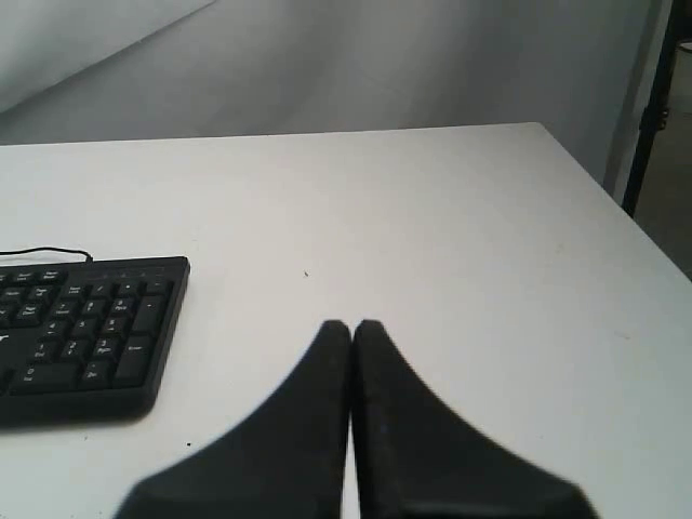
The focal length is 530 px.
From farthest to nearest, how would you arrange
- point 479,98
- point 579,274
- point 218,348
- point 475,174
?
1. point 479,98
2. point 475,174
3. point 579,274
4. point 218,348

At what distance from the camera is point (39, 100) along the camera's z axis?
32.00 inches

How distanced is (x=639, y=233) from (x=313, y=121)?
53.0 centimetres

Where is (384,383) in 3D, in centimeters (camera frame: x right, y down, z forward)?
(0.6, 2.3, 8.6)

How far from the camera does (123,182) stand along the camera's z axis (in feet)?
1.804

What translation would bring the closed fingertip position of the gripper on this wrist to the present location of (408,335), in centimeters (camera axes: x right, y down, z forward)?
(4.1, 3.1, 23.6)

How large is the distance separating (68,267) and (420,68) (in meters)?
0.597

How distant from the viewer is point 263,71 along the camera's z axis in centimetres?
81.0

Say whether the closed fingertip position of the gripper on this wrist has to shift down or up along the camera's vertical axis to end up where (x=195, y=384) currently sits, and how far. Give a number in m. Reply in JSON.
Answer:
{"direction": "down", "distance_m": 0.055}

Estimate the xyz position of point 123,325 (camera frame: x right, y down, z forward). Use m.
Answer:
(-0.139, 0.055, 0.337)

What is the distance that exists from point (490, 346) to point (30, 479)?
271 mm

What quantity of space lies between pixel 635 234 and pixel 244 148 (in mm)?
408

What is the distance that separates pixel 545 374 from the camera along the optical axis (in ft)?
1.071

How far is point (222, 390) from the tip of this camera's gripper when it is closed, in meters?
0.222

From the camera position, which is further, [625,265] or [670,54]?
[670,54]

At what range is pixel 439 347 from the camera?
34.6 cm

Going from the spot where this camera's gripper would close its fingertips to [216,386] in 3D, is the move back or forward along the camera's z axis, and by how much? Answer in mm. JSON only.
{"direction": "forward", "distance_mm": 204}

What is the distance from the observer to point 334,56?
802 mm

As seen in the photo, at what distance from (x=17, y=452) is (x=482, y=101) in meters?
0.752

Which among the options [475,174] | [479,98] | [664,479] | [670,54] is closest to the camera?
[664,479]

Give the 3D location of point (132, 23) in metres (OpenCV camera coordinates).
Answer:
(-0.304, -0.308, 0.769)

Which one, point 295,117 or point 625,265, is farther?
point 295,117

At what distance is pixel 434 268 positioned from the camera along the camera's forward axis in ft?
1.370

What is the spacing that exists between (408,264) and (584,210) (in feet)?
0.603

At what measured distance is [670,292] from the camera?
15.29 inches

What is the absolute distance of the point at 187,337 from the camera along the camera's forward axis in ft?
1.180

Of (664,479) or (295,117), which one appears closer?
(664,479)
